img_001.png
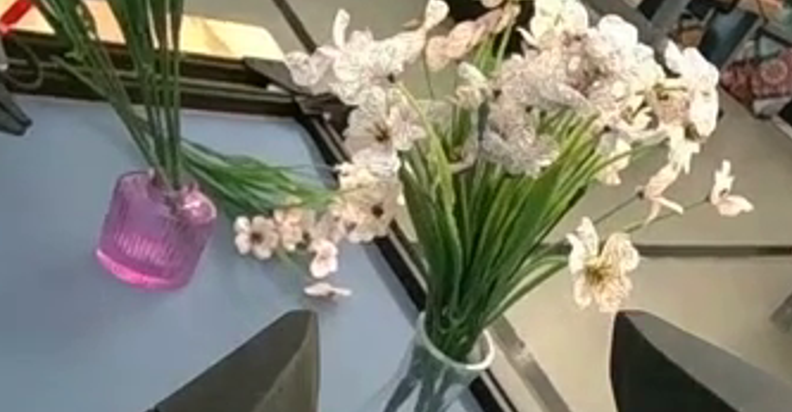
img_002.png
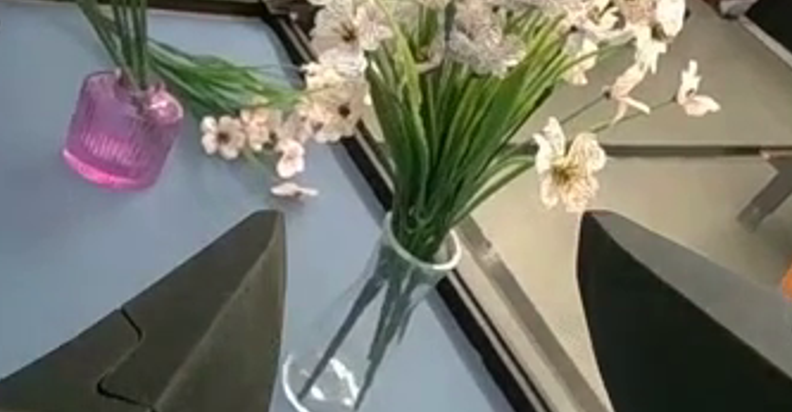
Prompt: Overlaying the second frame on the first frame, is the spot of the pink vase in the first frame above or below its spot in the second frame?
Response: Below.

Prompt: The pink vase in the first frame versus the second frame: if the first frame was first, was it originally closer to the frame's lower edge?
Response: Yes.

